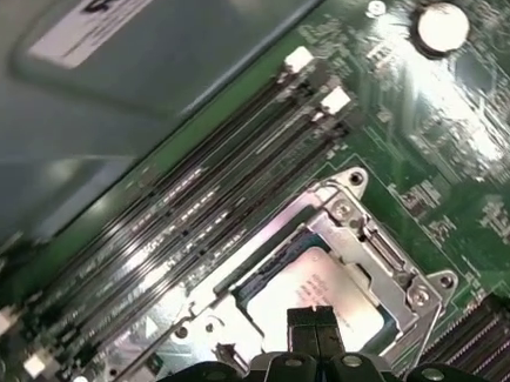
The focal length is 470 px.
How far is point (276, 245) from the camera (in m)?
0.186
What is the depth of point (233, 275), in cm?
18.6
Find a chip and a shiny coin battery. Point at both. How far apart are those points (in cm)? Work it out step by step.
Chip: pixel (319, 283), depth ≈ 18.1 cm
Shiny coin battery: pixel (443, 27), depth ≈ 18.5 cm
Gap across the image ≈ 11.2 cm
Depth gap = 18.5 − 18.1 = 0.4 cm
Straight-line distance = √(gap across the image² + depth gap²) = √(11.2² + 0.4²) = 11.2 cm
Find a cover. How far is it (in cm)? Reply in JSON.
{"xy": [376, 252], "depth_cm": 18.3}
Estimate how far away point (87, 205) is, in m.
0.188
